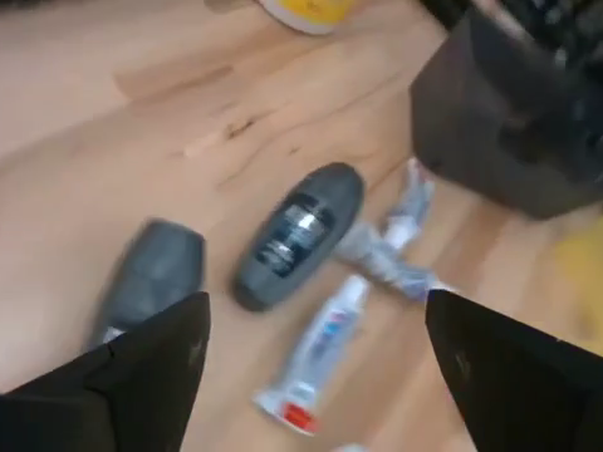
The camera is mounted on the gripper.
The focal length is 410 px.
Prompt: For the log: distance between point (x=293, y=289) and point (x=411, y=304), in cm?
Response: 10.8 cm

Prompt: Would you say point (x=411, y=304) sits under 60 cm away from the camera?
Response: Yes

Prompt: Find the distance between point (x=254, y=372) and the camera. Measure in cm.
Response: 22.8 cm

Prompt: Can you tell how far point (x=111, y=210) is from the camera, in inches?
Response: 9.1 in

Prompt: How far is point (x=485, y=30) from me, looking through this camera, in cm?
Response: 39.8 cm

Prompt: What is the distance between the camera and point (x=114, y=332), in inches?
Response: 6.9 in

